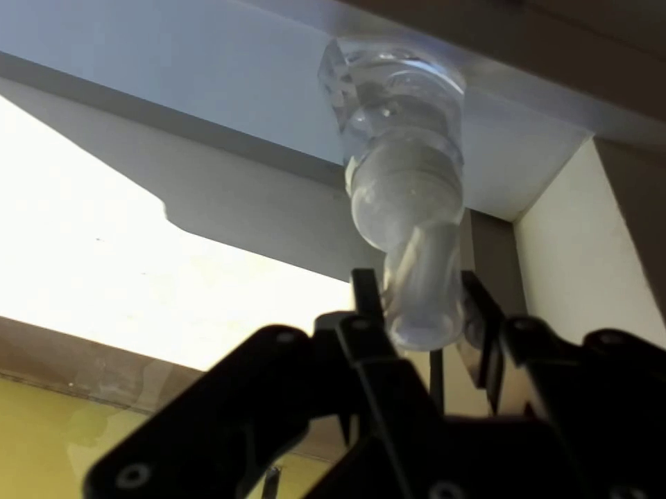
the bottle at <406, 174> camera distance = 8 inches
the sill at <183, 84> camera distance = 12 inches
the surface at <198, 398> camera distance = 4 inches
